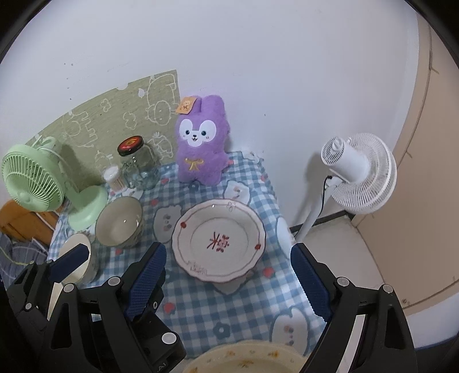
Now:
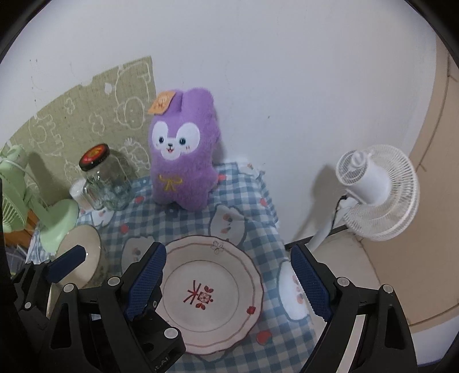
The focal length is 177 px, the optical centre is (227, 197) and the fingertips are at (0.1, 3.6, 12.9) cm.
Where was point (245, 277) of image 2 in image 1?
[252, 225]
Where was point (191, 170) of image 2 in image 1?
[210, 153]
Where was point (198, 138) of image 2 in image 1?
[215, 130]
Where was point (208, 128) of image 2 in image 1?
[222, 124]
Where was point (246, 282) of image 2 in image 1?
[253, 229]
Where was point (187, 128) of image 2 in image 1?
[206, 124]
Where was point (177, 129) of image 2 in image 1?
[199, 124]
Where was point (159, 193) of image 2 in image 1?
[184, 172]
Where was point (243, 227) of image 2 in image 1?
[249, 194]
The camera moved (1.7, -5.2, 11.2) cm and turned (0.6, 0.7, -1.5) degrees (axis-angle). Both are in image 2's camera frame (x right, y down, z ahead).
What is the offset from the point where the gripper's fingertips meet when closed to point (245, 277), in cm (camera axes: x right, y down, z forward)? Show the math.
Same point in image 1: (252, 225)
Lens distortion: too large to triangulate
Depth by eye ≈ 22.8 cm
Right of the camera ≈ 2.4 cm
Down from the camera ≈ 11.1 cm
Offset = (right, down, depth) - fingertips = (2.4, 11.1, 22.8) - (0.1, 3.6, 12.9) = (2.3, 7.5, 9.9) cm
Would the fingertips close on that exact spot? no
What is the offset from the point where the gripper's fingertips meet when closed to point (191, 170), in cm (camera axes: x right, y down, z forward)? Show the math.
Same point in image 1: (210, 153)
Lens distortion: small
Without the rotation = (210, 153) rotated by (-0.6, -0.7, 1.5) degrees = (209, 154)
Parallax in x = 209 - 191 = 18 px
Pixels from centre = 209 - 227 = -18 px
Depth = (focal length · move right - pixels from centre · move ahead) / parallax = (177 · 1.7 - (-18) · 11.2) / 18 = (300.9 - (-201.6)) / 18 = 502.5 / 18 = 27.9 cm
Right of the camera = (x - centre x) · depth / focal length = (191 - 227) · 27.9 / 177 = -5.7 cm
Down from the camera = (y - centre y) · depth / focal length = (170 - 197) · 27.9 / 177 = -4.3 cm
Offset = (right, down, depth) - fingertips = (-5.7, -4.3, 27.9) - (0.1, 3.6, 12.9) = (-5.8, -7.9, 15.0) cm
Would the fingertips close on that exact spot? no
